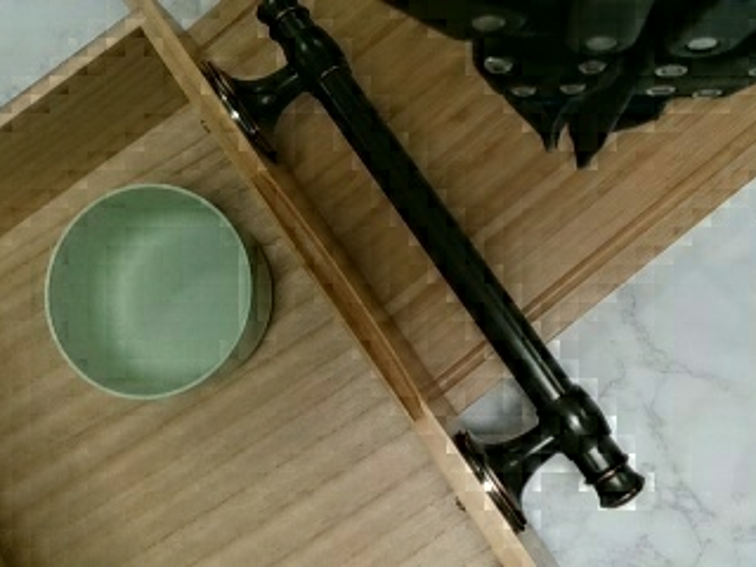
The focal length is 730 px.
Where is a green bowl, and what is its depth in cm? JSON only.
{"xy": [154, 289], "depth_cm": 42.1}
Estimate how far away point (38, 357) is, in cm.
42.7
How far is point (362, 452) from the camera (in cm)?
41.1
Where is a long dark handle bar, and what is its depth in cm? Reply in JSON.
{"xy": [438, 242], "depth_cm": 36.1}
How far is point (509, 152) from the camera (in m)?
0.43
